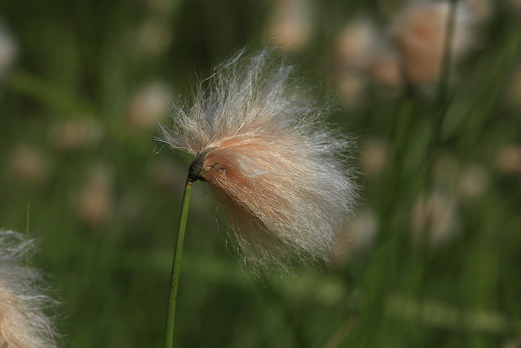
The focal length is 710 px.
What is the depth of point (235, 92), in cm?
12.5
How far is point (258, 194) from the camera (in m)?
0.118
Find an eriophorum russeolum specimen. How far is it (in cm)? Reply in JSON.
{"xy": [267, 160], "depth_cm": 11.8}
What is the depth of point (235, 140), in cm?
12.2
